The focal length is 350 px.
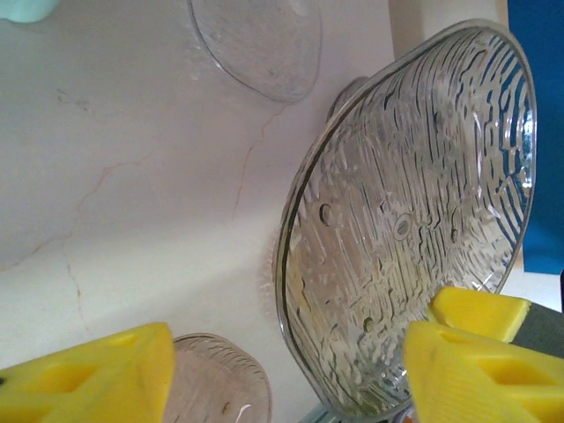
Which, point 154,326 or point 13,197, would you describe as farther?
point 13,197

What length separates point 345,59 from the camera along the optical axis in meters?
0.401

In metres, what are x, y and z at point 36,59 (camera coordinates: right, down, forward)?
(-0.138, -0.085, 0.192)

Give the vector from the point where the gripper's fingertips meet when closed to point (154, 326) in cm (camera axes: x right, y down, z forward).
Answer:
(-3.4, -0.6, -0.7)

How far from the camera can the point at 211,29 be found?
0.897 ft

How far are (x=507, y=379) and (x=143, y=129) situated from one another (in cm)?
23.4

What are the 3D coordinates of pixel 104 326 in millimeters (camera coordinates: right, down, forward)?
(-111, 72, 215)

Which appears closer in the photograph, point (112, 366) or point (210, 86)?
point (112, 366)

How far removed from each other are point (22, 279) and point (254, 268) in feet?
0.539

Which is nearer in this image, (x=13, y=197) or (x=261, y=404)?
(x=13, y=197)

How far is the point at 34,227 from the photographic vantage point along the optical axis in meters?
0.191

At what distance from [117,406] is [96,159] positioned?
0.183 meters

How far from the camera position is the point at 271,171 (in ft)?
1.042

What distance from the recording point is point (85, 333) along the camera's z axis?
0.207 metres

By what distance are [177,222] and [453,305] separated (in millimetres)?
184

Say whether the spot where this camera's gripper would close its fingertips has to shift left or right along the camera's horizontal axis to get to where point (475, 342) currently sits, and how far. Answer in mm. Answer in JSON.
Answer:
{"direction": "right", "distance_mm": 41}

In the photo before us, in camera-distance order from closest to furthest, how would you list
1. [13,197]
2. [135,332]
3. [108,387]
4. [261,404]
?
[108,387] < [135,332] < [13,197] < [261,404]

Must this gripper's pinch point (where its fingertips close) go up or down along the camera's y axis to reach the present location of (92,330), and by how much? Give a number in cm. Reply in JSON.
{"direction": "down", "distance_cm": 3.9}

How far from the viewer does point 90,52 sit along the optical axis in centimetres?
21.2

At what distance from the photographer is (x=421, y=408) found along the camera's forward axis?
3.30 inches

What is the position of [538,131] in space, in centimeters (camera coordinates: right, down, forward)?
(33.4, -10.3, 44.6)

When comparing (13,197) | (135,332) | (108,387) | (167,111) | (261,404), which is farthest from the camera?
(261,404)

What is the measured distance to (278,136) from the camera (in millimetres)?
324

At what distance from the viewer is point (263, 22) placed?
0.312 metres

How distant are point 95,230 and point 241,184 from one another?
4.67 inches

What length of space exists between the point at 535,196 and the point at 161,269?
48.7 cm

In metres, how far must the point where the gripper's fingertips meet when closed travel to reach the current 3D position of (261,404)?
0.232
